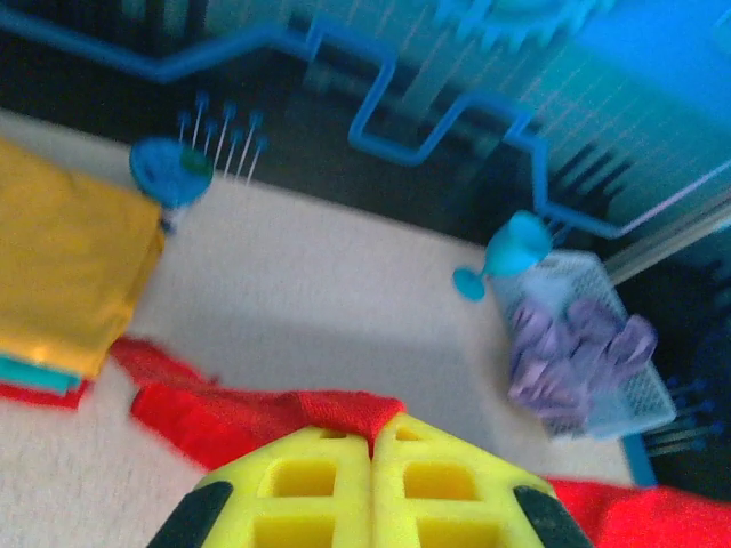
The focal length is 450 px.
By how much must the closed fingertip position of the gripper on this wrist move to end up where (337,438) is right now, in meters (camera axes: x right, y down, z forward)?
(-0.006, -0.005, -0.015)

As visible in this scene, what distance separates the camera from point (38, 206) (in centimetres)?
44.5

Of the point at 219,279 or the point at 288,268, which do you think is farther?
the point at 288,268

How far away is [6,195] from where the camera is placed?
0.432m

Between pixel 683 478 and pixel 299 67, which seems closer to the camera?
pixel 299 67

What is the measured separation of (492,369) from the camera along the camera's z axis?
2.489ft

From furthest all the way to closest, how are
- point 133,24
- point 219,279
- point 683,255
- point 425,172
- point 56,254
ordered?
point 683,255, point 425,172, point 219,279, point 133,24, point 56,254

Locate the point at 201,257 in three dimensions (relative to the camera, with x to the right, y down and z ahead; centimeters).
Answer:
(-23.0, -2.2, 62.3)

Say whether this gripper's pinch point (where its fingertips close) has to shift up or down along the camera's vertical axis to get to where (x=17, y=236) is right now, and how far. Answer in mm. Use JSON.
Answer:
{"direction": "up", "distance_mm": 69}

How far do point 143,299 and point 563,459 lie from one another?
2.257 feet

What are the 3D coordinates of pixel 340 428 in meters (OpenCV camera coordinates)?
(-0.004, 0.028, 0.081)

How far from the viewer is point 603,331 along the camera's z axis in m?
0.851

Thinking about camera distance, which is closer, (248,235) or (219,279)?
(219,279)

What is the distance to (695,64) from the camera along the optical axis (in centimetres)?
57.6

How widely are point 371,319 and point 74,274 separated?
0.403 m

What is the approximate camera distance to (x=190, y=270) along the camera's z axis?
60.5 cm

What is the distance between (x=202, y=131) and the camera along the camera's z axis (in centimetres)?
63.9

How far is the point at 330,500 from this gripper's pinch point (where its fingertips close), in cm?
3.4

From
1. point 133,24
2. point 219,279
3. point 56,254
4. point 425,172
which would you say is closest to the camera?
point 56,254

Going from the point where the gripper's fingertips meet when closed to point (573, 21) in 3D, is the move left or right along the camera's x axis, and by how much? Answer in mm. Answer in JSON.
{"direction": "right", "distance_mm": 248}

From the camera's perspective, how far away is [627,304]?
932 millimetres

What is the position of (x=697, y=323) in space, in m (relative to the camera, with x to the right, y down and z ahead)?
(0.605, 0.092, 0.801)

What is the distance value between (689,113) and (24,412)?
0.921 meters

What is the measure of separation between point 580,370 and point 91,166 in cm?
86.2

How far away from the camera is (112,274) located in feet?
1.489

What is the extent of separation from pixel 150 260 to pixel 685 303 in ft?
2.983

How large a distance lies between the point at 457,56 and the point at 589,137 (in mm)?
264
